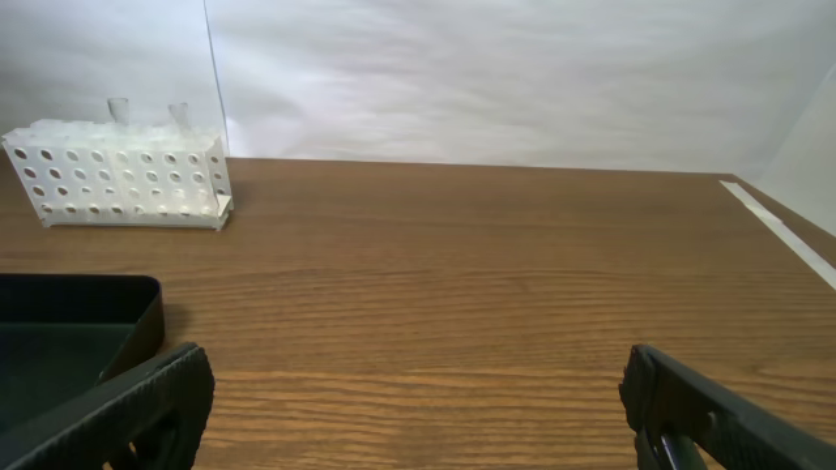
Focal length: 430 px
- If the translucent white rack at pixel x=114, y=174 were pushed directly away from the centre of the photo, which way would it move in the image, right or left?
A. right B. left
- B
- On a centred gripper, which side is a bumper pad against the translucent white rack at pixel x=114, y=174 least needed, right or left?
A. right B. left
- A
